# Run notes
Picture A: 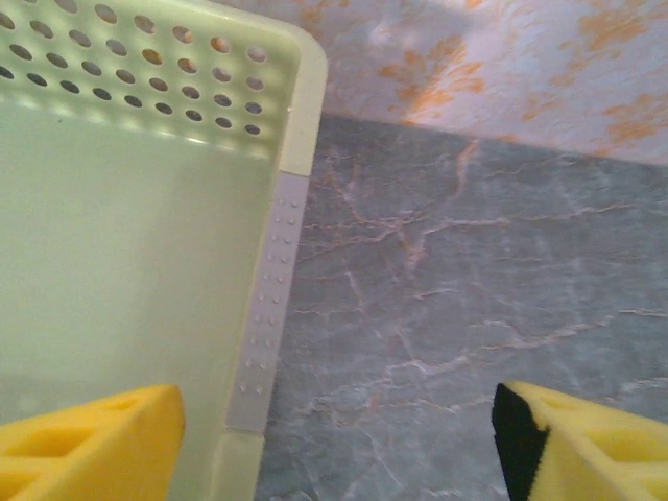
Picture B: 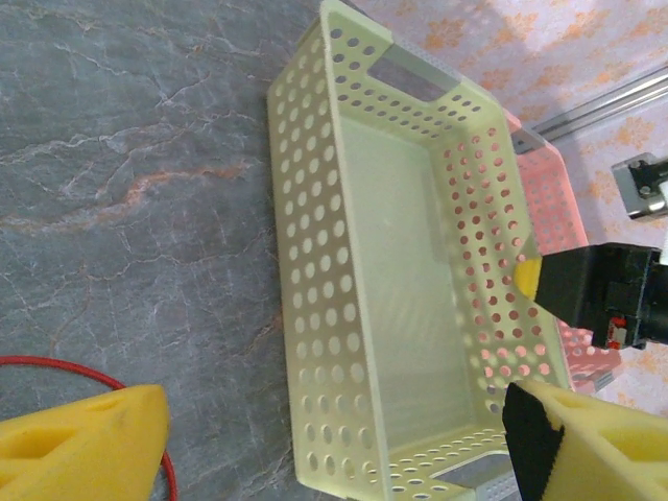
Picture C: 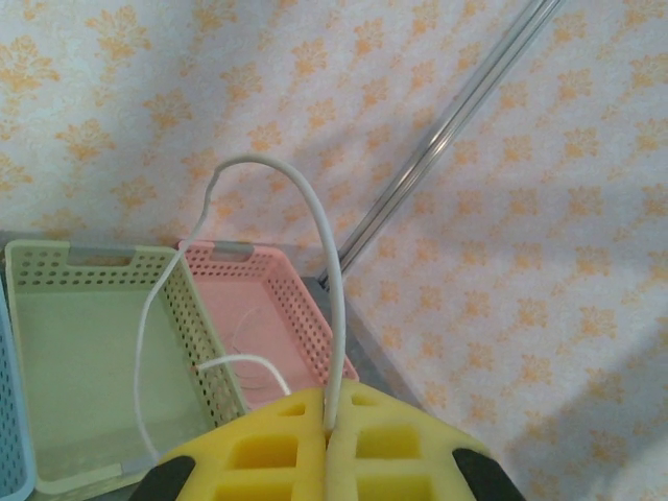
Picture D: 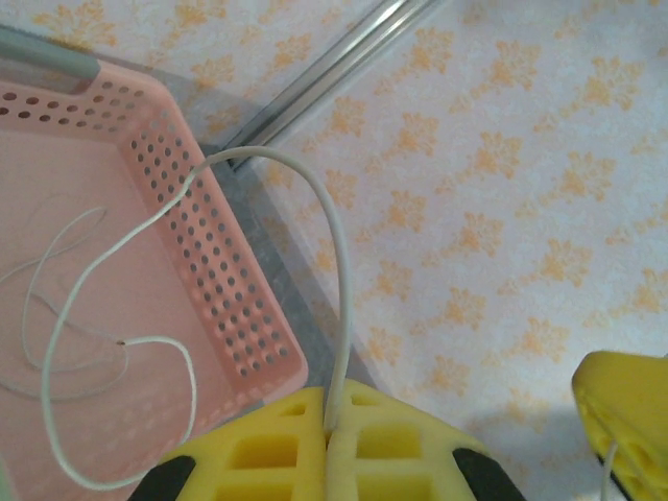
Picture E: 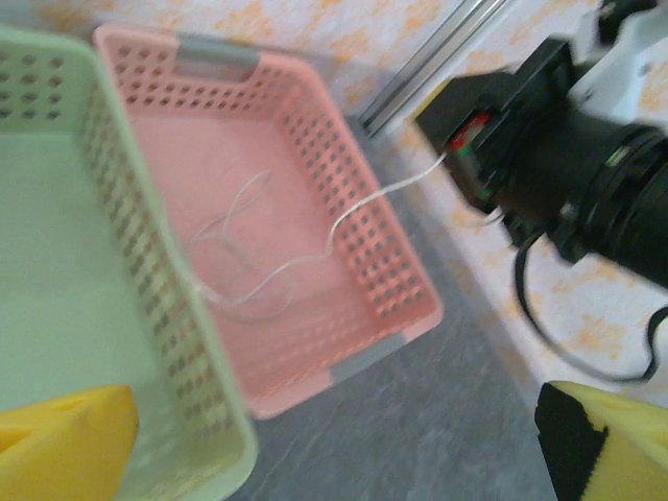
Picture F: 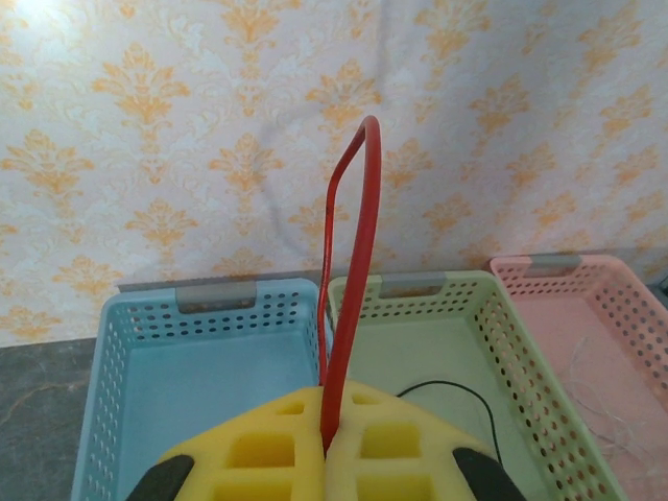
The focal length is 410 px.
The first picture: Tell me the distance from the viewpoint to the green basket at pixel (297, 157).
13.9 cm
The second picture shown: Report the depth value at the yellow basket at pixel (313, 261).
22.9 cm
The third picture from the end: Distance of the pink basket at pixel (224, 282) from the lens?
35.8 cm
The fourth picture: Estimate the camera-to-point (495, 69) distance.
44.7 cm
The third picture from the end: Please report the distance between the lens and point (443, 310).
51.9 cm
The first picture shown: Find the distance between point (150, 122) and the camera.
21.5 cm
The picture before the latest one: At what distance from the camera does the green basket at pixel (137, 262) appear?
27.9 cm
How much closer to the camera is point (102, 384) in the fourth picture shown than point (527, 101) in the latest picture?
7.5 cm
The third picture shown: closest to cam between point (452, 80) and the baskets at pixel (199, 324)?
the baskets at pixel (199, 324)
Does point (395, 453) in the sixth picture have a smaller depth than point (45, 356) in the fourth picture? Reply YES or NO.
YES
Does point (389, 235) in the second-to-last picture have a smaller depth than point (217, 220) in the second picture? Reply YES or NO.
NO
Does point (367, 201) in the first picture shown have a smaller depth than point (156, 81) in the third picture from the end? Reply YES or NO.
YES
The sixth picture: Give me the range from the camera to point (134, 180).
32.3 cm
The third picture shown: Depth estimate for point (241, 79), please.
49.8 cm
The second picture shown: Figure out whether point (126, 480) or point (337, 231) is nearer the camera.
point (126, 480)
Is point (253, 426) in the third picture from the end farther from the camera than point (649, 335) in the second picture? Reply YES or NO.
NO
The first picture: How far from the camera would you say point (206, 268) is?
20.2 cm
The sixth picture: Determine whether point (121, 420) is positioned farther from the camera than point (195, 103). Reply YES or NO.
YES
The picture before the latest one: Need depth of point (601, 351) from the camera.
49.7 cm
